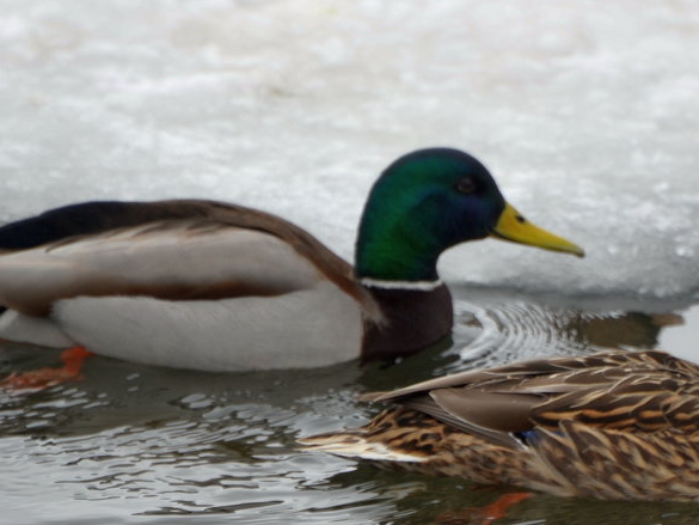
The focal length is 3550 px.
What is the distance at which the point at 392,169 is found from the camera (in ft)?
40.3

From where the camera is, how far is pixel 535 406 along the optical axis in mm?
9809

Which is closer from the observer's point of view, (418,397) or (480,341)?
(418,397)

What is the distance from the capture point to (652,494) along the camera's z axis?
962cm

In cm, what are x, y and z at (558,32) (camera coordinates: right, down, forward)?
(97, -107, 1654)

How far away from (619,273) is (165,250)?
1.84m

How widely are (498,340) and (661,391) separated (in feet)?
7.89

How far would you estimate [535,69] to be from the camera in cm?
1578

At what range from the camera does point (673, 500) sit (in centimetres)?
965

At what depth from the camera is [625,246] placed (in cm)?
1290

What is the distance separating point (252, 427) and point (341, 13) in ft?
21.6

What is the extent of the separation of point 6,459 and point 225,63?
615cm

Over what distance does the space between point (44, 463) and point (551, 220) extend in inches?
151

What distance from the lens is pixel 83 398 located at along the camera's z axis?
36.3ft

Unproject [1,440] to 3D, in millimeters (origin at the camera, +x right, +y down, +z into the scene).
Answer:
(-997, 511, 10234)

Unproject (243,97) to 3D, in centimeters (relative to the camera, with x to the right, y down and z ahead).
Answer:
(-45, -70, 1521)

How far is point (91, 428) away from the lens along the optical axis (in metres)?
10.5

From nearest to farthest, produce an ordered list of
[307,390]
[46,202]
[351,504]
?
[351,504] → [307,390] → [46,202]

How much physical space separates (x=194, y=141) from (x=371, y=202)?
84.1 inches

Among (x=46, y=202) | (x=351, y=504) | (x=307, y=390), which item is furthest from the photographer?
(x=46, y=202)

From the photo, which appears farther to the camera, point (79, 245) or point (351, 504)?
point (79, 245)

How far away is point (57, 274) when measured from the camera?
11769 millimetres

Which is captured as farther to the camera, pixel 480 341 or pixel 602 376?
pixel 480 341
